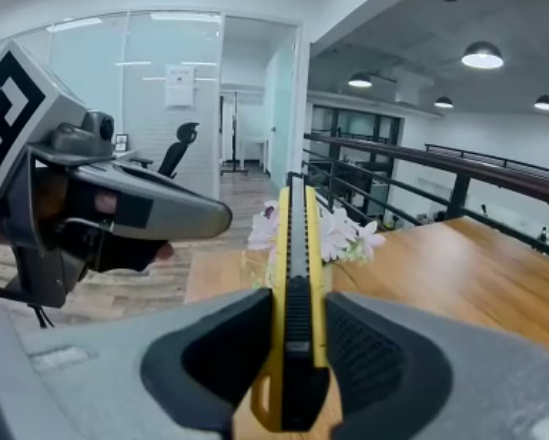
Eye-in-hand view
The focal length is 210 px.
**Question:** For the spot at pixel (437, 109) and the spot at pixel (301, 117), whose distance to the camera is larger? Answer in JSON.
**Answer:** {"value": "spot at pixel (437, 109)"}

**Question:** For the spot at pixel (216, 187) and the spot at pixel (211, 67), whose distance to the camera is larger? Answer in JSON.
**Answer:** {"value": "spot at pixel (216, 187)"}

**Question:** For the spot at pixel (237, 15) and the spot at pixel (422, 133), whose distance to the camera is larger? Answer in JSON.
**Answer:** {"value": "spot at pixel (422, 133)"}

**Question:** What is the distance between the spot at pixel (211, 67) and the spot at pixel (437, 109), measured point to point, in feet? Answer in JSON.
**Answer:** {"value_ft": 21.9}

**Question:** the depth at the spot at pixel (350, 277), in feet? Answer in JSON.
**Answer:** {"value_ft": 1.4}

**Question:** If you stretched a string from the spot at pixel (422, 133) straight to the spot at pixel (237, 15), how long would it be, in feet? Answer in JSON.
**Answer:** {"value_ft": 21.8}

